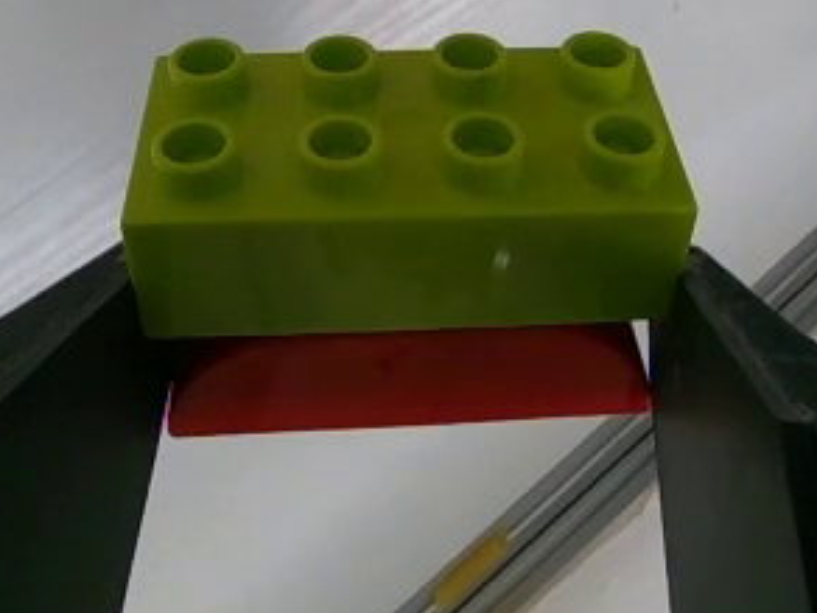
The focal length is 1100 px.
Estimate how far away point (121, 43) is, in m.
0.293
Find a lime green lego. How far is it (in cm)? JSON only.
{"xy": [331, 188], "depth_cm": 12.1}
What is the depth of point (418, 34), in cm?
34.0
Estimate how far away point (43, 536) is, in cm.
10.2
